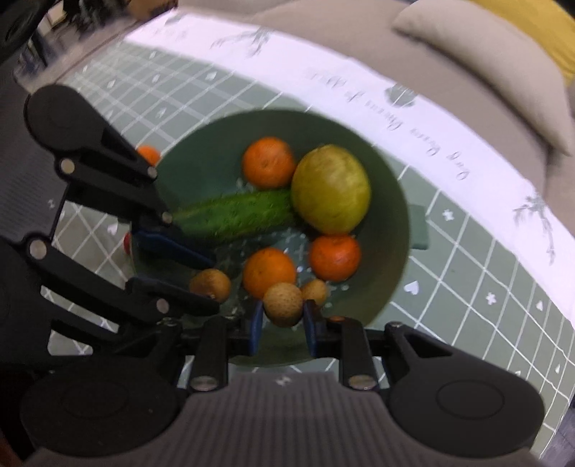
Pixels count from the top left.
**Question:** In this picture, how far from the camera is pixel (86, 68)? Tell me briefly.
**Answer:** 40.5 cm.

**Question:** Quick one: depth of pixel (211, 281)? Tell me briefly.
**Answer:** Maybe 15.8 cm.

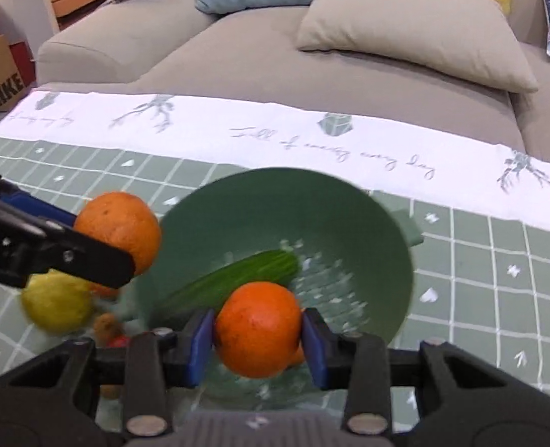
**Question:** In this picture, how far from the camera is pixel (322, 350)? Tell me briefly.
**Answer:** 10.2 cm.

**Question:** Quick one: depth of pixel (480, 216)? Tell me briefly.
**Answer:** Maybe 38.3 cm.

